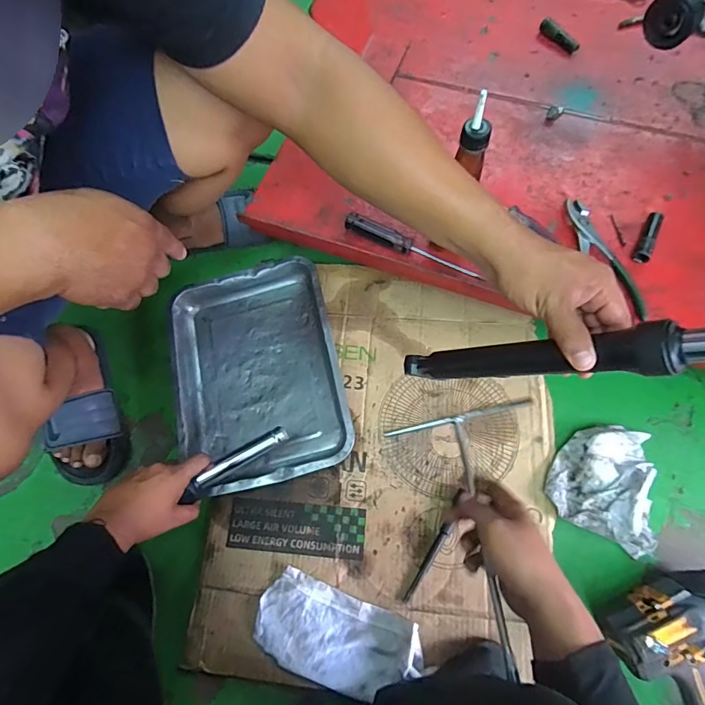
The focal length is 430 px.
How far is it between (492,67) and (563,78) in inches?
4.67

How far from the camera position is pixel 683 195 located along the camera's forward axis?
0.63 meters

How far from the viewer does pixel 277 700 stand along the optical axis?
22.18 inches

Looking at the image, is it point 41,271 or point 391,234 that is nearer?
point 41,271

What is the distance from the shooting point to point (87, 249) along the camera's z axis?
0.32 meters

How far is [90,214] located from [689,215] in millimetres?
746

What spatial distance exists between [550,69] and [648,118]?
0.18m

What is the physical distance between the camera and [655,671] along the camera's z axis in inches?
19.83

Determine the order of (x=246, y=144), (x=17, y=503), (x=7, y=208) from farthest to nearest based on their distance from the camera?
(x=17, y=503) → (x=246, y=144) → (x=7, y=208)

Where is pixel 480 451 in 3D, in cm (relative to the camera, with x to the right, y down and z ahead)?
(19.5, 15.1, 65.2)

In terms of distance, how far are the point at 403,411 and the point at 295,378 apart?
0.18 metres

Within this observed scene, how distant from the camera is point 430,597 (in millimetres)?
593

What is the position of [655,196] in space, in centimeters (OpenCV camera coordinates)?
(44.6, -22.9, 63.1)

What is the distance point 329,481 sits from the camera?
2.149 feet

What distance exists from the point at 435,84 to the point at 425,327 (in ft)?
1.36

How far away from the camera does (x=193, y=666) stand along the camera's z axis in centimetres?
58.7

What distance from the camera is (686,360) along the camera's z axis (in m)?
0.32

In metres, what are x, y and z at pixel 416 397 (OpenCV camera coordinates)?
(0.104, 0.072, 0.694)

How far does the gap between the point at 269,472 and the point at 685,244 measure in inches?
26.54

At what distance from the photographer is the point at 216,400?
2.332 ft

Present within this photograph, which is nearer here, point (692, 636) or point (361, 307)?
point (692, 636)

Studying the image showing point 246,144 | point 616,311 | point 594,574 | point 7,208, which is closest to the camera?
point 7,208

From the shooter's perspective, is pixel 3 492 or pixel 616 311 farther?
pixel 3 492
